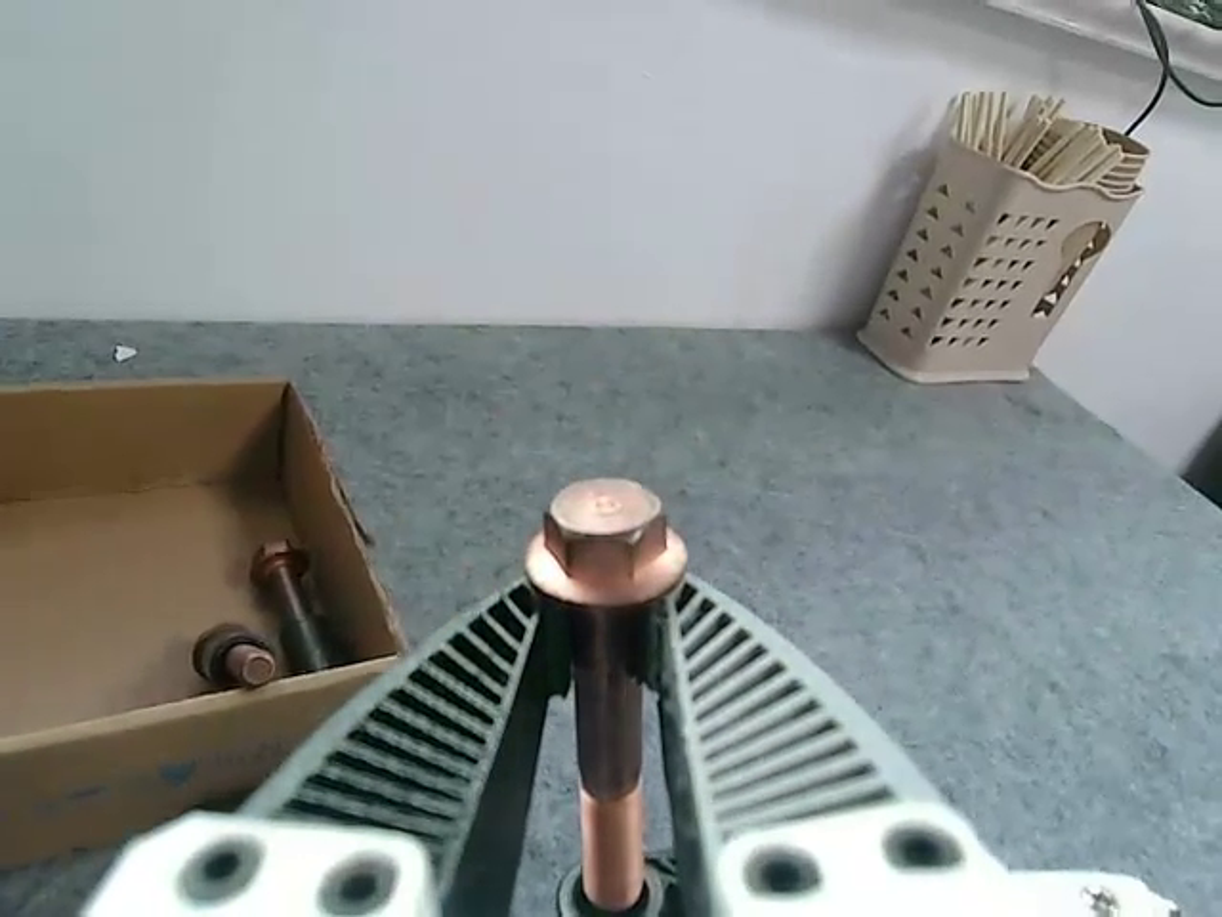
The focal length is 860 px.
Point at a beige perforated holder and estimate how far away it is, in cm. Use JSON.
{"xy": [1003, 249], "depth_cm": 61.2}
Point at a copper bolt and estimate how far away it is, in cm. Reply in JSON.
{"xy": [608, 554], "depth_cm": 11.3}
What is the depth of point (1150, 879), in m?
0.323
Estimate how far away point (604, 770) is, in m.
0.130
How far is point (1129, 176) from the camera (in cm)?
63.2
